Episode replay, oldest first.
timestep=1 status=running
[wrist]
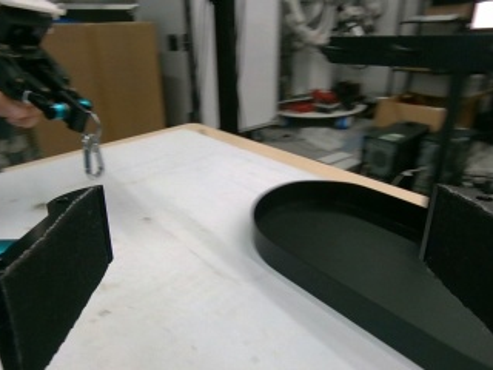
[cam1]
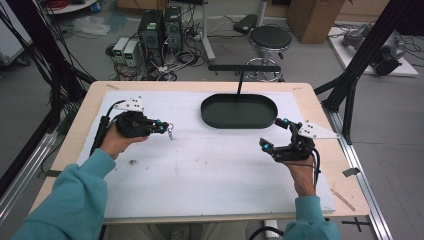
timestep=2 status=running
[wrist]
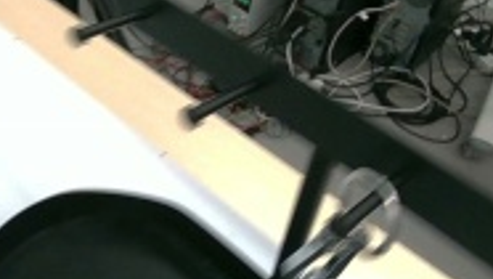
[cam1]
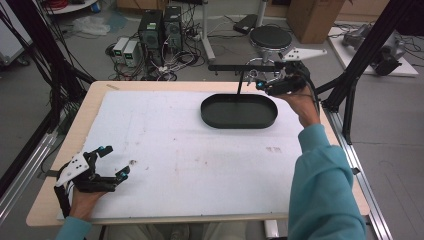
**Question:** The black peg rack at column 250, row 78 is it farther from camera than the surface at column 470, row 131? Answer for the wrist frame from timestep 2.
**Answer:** no

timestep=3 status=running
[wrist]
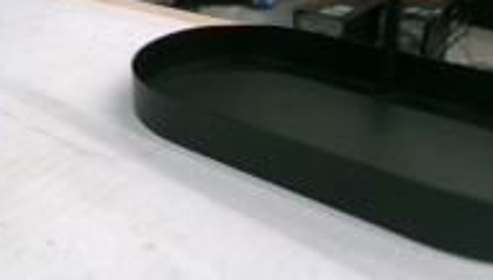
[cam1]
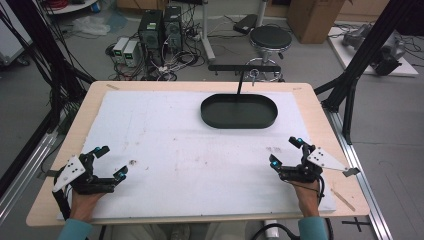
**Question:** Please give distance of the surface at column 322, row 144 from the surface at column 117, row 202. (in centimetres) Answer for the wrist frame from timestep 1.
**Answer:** Best guess: 253 cm.

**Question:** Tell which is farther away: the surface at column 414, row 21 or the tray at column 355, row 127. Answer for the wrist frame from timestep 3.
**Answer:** The surface at column 414, row 21 is more distant.

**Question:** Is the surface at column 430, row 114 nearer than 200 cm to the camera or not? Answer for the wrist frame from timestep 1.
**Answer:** no

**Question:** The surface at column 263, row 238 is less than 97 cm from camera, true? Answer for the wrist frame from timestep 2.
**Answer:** yes

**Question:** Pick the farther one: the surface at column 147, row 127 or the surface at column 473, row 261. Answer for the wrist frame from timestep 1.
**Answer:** The surface at column 147, row 127, by depth.

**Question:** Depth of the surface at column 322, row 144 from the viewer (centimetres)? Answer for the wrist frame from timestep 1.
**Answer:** About 281 cm.

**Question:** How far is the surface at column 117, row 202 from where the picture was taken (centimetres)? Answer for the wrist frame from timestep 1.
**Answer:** The surface at column 117, row 202 sits about 44 cm away.

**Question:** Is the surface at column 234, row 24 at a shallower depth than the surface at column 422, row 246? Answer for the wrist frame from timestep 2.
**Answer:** no

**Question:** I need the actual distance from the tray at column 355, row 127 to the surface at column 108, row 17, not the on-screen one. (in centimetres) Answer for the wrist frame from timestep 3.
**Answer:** I'd say 33 cm.

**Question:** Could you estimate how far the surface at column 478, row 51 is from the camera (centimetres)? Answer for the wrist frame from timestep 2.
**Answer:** About 199 cm.

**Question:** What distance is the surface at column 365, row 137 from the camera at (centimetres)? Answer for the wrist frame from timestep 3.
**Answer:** I'd say 35 cm.

